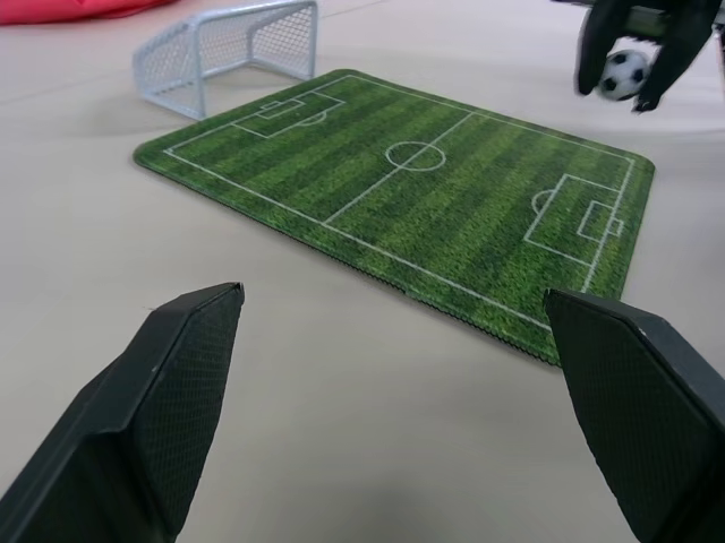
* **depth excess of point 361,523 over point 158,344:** 34mm.
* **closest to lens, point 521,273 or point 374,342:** Point 374,342.
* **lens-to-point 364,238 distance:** 187mm.
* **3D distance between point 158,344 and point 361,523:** 67mm.
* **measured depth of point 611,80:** 205mm.
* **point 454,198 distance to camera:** 216mm.
